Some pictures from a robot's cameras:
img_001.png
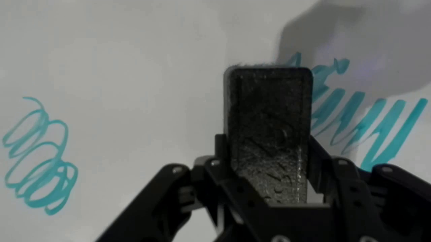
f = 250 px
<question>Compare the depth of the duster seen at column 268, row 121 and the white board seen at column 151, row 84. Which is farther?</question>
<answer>white board</answer>
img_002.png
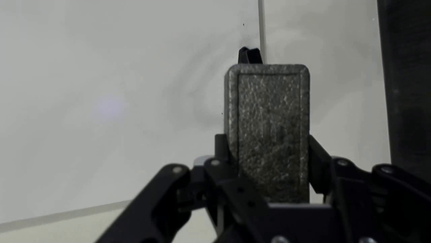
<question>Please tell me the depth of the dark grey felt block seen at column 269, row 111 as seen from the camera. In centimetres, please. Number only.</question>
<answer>14.4</answer>
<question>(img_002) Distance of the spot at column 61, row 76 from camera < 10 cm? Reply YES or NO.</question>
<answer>NO</answer>
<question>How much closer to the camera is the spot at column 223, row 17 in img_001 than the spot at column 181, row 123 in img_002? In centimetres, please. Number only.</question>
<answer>10.9</answer>
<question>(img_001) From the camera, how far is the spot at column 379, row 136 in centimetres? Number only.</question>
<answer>19.6</answer>
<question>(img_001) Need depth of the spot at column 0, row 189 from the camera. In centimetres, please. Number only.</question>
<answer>21.0</answer>
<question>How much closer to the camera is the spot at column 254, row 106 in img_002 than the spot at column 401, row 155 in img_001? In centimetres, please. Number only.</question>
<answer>5.1</answer>
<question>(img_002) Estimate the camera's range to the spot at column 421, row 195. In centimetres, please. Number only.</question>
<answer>9.9</answer>
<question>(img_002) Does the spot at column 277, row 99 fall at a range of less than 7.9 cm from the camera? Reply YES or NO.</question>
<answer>NO</answer>
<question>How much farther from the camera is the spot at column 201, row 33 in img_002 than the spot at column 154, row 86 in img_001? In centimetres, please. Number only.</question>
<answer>13.3</answer>
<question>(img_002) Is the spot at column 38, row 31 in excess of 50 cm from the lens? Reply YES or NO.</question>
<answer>NO</answer>
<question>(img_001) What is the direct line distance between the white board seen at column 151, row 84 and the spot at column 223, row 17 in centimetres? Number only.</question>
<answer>7.7</answer>
